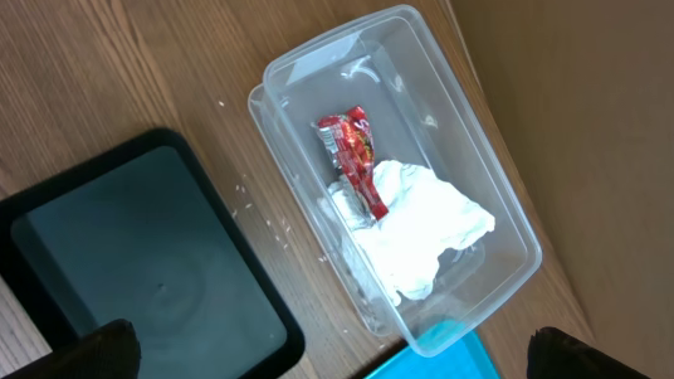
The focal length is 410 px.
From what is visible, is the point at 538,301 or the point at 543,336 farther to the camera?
the point at 538,301

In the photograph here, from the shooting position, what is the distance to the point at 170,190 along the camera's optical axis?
0.419m

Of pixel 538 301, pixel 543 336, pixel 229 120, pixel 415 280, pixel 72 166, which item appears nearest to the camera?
pixel 543 336

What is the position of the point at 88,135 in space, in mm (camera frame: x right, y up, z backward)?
(-246, 53, -402)

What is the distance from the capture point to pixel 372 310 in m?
0.478

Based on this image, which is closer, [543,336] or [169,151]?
[543,336]

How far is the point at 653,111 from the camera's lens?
1.319 ft

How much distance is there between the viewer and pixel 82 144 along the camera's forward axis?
1.311 ft

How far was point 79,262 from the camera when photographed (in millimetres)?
385

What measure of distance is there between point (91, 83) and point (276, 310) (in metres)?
0.300

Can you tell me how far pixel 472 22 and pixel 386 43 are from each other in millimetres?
157

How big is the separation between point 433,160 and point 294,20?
0.239 m

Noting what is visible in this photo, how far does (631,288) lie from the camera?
50.5 cm

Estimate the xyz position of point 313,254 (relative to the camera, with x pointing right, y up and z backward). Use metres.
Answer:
(-0.027, -0.075, -0.467)

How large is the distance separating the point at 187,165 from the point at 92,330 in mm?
183

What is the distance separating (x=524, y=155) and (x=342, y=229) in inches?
12.36

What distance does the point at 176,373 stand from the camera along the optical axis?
1.319 feet

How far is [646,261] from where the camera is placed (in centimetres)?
47.1

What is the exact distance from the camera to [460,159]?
1.562 feet

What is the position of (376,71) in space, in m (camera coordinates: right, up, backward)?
(0.049, 0.147, -0.512)

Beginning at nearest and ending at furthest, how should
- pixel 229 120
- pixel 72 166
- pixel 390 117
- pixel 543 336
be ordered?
pixel 543 336
pixel 72 166
pixel 229 120
pixel 390 117

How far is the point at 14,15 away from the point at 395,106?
16.09 inches

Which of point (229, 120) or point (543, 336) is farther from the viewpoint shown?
point (229, 120)
